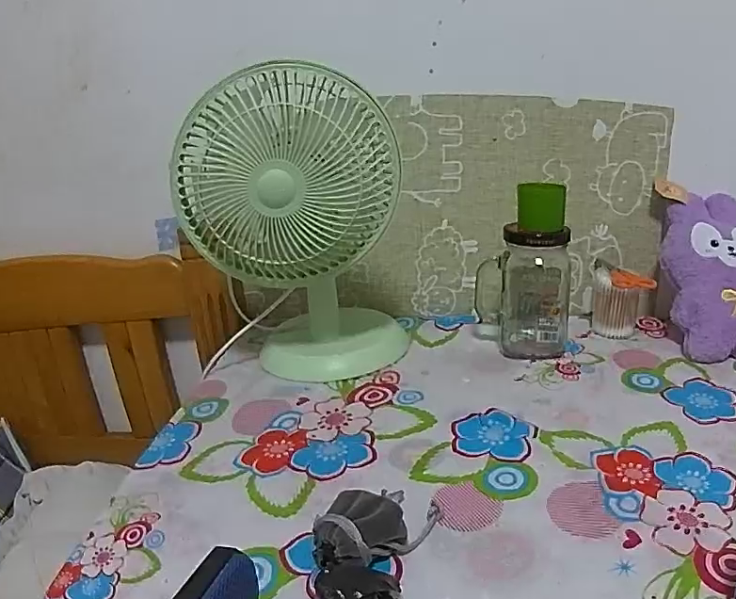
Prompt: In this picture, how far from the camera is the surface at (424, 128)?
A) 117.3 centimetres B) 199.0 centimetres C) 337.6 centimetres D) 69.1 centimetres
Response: D

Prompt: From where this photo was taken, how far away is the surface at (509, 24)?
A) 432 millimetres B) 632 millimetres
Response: B

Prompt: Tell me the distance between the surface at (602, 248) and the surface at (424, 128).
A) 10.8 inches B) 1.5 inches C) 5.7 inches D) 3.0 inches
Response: A

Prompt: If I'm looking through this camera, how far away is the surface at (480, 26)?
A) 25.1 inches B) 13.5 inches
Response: A

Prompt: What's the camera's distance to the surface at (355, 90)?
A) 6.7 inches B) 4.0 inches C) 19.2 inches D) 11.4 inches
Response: C

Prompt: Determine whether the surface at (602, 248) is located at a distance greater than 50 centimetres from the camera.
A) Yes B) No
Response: A

